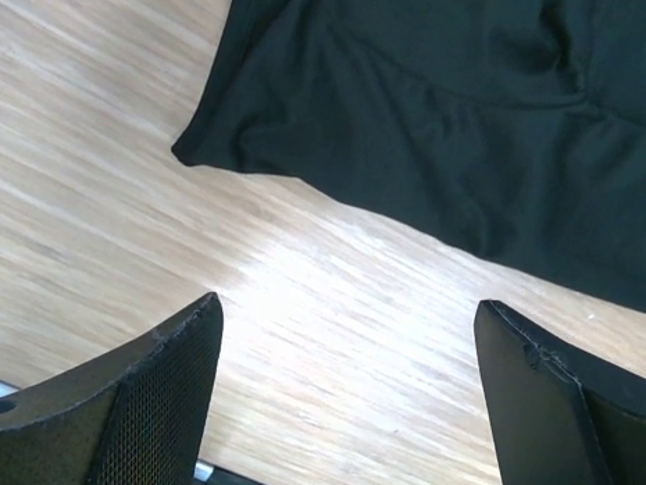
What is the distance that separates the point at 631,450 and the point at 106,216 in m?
0.29

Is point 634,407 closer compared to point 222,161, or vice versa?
point 634,407

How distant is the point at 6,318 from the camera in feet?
1.01

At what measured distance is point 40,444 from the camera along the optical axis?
0.07 m

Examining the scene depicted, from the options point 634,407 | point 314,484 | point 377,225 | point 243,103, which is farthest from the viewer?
point 314,484

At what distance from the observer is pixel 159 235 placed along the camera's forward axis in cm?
31.0

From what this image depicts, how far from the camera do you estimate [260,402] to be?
1.105 ft

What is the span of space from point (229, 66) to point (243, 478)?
0.25 metres

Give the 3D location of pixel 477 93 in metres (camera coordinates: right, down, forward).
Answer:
(0.090, -0.087, 0.312)

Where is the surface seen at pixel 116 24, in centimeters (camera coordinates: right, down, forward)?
(-10.6, -11.2, 28.6)

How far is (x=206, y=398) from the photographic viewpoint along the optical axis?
133 millimetres

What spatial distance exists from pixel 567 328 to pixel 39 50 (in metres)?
0.35

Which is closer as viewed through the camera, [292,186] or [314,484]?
[292,186]

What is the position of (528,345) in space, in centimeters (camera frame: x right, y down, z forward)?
(4.0, 2.0, 10.3)

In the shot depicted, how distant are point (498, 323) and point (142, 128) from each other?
236mm

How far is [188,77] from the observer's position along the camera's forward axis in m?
0.29

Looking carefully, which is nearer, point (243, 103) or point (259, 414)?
point (243, 103)

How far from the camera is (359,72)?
30.3 cm

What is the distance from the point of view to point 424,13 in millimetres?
300

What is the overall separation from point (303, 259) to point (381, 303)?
0.06 m

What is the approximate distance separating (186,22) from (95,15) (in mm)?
45

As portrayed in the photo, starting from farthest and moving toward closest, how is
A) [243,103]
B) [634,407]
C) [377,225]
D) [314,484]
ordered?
[314,484] → [377,225] → [243,103] → [634,407]

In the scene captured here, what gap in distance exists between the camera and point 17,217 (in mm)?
300
